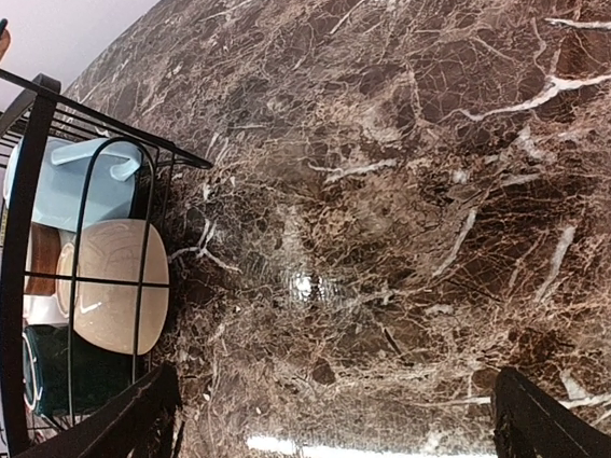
The rack near 39,113 is fixed in place. Closer to the camera or farther from it: which way does the beige bowl near 113,243 have to go to reach it? -> closer
If the robot moves its gripper to the right, does the gripper move away from the rack near 39,113? (yes/no) -> Yes.
What lateral direction in this image must the beige bowl near 113,243 travel to become aligned with the gripper? -> right
On the screen, which way vertically is the rack near 39,113 from the beige bowl near 113,243? Up or down? -> up
